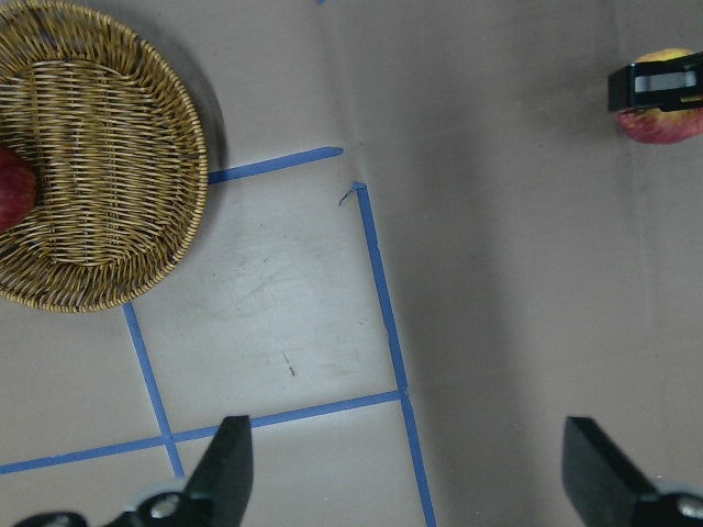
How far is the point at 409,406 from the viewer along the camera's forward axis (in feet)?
1.574

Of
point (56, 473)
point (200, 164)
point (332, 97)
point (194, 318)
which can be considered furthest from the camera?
point (56, 473)

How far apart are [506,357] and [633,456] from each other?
0.528ft

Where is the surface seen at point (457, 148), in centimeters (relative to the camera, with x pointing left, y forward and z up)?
(-8.1, 43.4, 9.6)

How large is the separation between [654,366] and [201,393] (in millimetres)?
421

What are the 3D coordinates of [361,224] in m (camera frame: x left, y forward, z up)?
(-0.001, 0.447, 0.033)

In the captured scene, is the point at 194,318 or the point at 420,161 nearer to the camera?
the point at 420,161

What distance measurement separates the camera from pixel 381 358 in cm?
47.1

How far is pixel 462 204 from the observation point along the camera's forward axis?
1.453ft

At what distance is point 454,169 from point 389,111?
73mm

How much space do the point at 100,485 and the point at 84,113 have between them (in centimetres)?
35.4

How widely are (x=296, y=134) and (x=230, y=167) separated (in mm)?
63

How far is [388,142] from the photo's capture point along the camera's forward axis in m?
0.433

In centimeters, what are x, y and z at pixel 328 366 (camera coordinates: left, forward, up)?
(3.0, 47.3, -9.6)

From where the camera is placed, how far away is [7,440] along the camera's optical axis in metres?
0.494

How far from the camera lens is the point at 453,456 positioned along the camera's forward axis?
0.490 metres

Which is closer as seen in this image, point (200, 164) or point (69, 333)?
point (200, 164)

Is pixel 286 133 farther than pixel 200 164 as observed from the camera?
Yes

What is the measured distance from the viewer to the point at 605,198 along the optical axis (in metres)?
0.441

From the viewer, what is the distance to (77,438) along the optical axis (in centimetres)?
49.3

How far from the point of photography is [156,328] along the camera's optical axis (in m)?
0.469

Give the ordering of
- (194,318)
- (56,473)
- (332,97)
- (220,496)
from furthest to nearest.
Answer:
(56,473), (194,318), (332,97), (220,496)

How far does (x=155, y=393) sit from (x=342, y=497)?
0.676 ft
